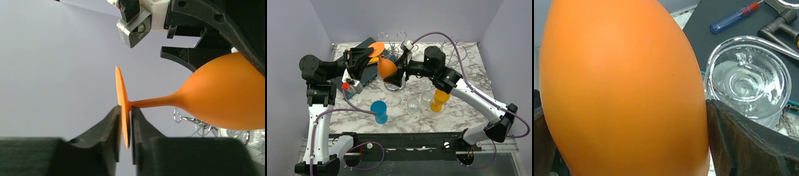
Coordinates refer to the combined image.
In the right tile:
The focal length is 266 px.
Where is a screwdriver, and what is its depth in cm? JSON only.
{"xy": [736, 18], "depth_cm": 57.9}
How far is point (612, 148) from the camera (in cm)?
9.6
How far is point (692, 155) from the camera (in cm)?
11.4
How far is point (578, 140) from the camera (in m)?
0.097
